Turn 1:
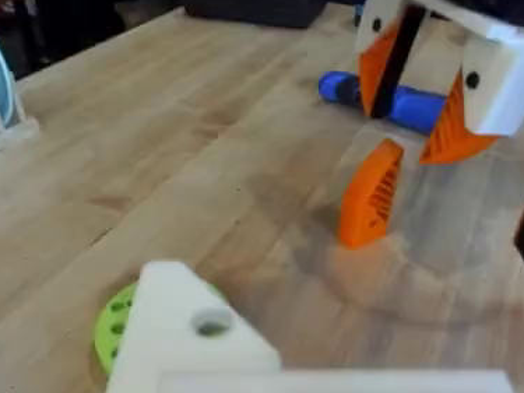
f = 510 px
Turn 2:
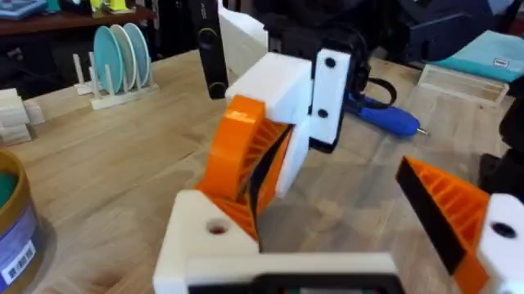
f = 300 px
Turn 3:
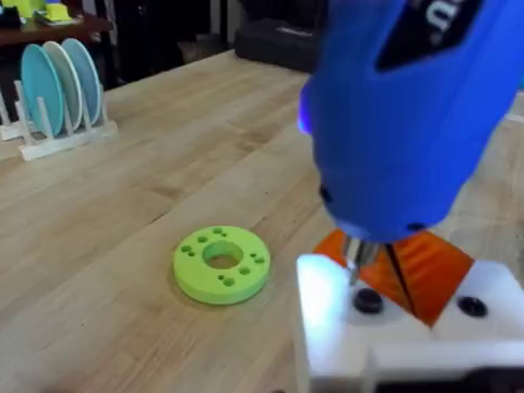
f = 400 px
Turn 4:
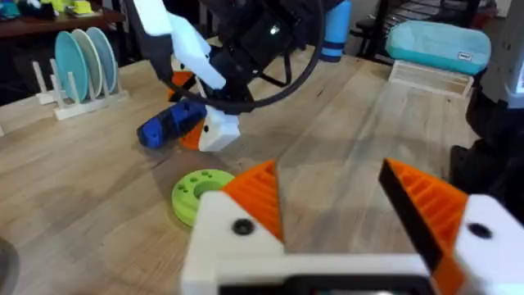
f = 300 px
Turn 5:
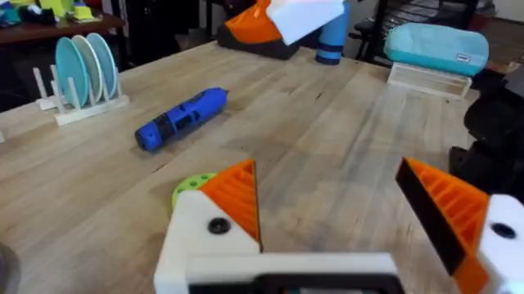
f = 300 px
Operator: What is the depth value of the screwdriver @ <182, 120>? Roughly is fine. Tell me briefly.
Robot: Somewhere near 19 in.
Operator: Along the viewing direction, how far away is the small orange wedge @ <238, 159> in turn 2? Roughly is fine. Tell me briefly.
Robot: About 5 in from the camera.
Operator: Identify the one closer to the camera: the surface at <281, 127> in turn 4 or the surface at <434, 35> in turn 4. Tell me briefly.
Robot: The surface at <281, 127> in turn 4 is in front.
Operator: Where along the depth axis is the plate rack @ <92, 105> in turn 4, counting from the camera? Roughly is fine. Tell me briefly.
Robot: 20 in.
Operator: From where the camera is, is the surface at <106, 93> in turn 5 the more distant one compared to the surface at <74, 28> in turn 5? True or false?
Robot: False
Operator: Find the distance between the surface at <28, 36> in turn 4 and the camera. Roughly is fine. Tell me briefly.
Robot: It's about 52 in away.
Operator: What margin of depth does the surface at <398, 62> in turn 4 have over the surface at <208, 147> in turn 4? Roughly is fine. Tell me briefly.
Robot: 14 in farther.
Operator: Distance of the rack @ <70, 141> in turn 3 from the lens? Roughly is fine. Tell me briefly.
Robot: Close to 21 in.
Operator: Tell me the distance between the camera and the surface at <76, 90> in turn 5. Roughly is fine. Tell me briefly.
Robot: I'd say 20 in.
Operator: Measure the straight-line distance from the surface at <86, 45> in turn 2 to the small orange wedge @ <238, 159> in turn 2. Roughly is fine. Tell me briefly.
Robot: Roughly 67 in in a straight line.
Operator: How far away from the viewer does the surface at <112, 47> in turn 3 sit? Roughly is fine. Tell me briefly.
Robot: That's 101 in.
